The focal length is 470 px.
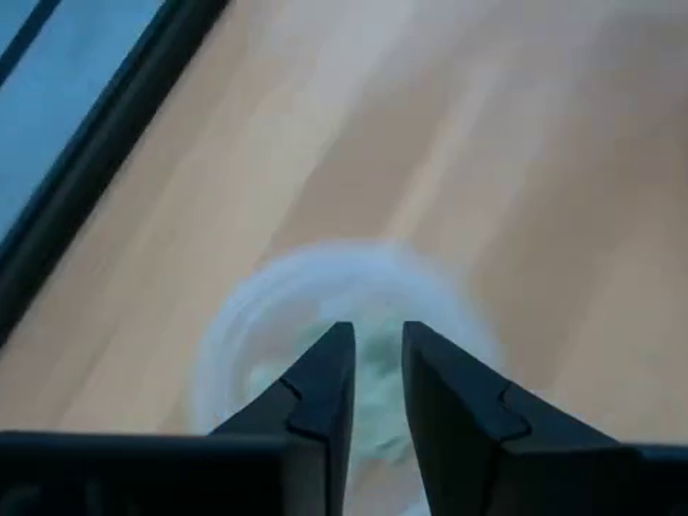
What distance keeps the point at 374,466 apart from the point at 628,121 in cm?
19.4

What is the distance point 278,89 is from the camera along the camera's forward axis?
9.54 inches

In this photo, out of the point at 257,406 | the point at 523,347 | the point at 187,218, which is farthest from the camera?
the point at 187,218

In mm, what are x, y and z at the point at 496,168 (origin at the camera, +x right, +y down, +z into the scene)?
(71, -42, 222)

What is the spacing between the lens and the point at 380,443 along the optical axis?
19.5 centimetres

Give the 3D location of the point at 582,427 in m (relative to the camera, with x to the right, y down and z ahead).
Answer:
(0.031, 0.022, 0.061)

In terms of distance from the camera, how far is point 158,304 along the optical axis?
22.0cm

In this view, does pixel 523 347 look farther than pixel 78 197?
No

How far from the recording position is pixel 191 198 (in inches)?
9.14

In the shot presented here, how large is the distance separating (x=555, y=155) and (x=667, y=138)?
0.05 metres

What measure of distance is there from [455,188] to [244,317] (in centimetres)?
11.4

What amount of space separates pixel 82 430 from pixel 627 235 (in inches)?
10.34

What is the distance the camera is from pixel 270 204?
228 millimetres

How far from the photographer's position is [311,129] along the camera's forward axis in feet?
0.77

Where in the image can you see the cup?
[245,337]

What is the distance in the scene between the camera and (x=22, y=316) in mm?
225

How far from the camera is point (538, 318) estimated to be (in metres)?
0.20

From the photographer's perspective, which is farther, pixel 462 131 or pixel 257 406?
pixel 462 131
